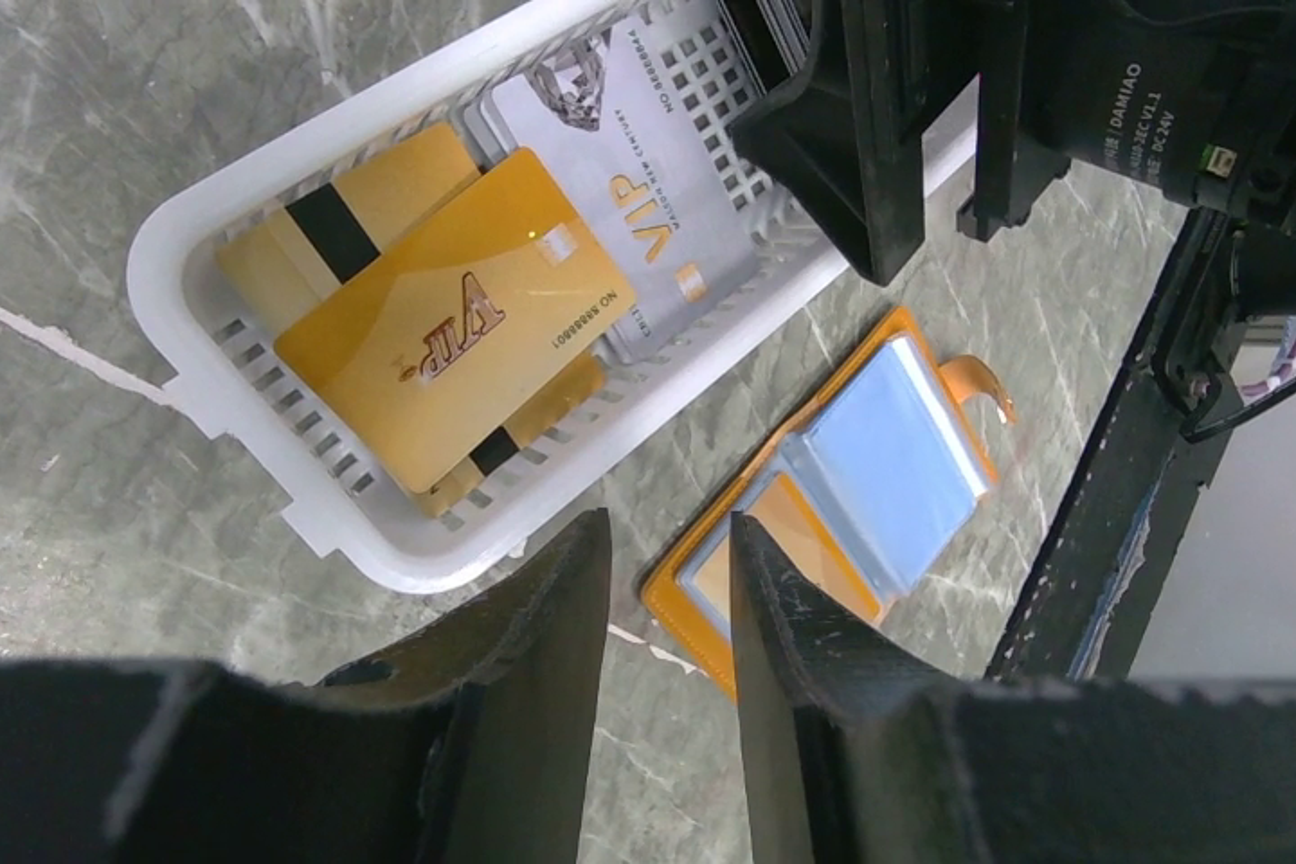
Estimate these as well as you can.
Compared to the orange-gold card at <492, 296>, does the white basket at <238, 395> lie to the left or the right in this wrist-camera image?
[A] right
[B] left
[B] left
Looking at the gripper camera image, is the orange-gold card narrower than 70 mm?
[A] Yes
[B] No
[A] Yes
